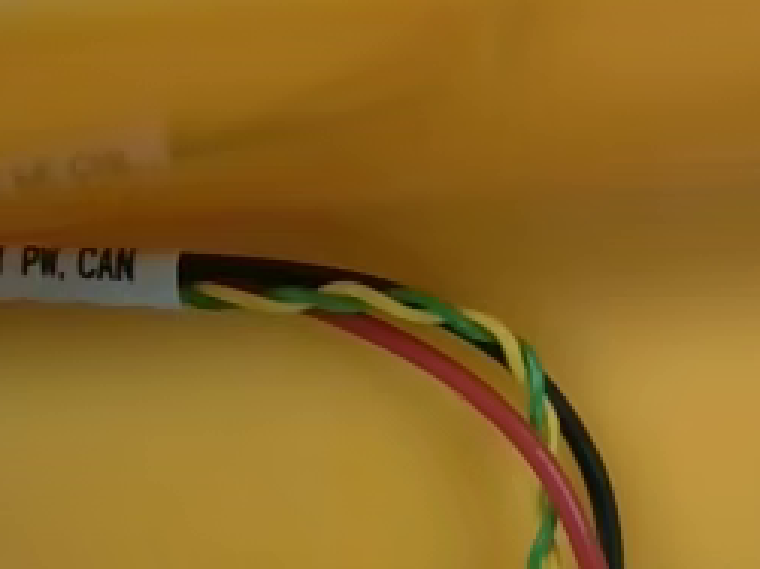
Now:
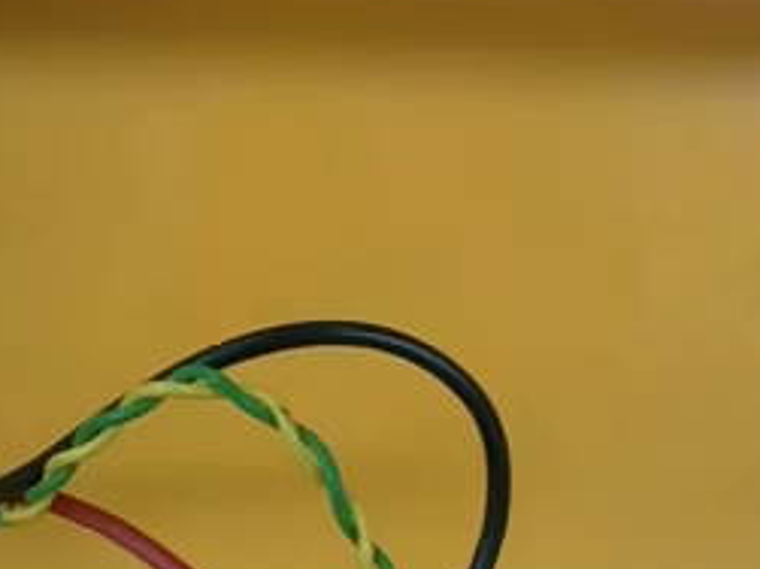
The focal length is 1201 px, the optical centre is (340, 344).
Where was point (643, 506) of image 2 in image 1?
out of view
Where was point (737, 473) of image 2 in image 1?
out of view
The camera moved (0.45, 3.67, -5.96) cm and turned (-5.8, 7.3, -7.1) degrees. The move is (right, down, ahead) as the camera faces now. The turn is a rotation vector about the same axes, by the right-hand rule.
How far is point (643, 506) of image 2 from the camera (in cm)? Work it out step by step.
Match in image 1: out of view, so can't triangulate
Depth ~ 17.3 cm
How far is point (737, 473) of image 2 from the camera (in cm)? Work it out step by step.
Match in image 1: out of view, so can't triangulate
Depth ~ 17.3 cm
